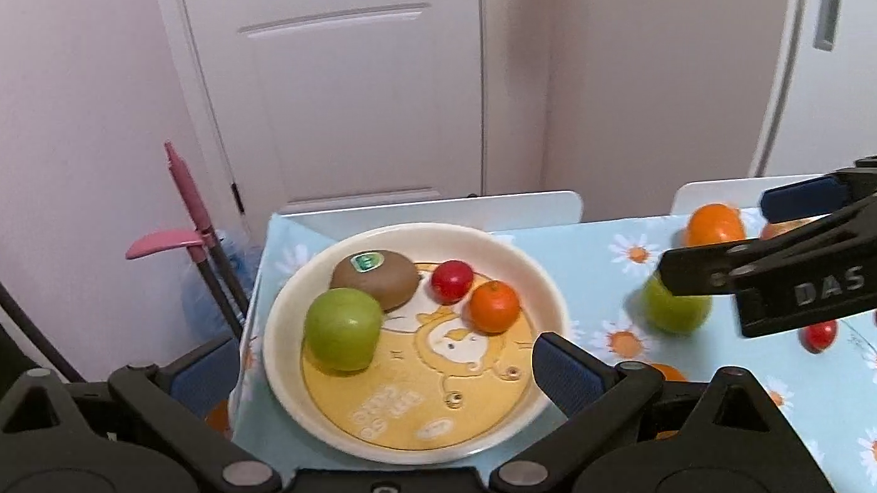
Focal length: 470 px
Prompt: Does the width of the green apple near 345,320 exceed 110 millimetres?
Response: nope

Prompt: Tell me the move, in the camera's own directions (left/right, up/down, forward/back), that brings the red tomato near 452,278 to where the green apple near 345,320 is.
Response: left 73 millimetres, down 21 millimetres, back 52 millimetres

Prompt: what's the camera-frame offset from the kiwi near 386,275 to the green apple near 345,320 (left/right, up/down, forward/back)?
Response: left 25 millimetres, down 24 millimetres, back 46 millimetres

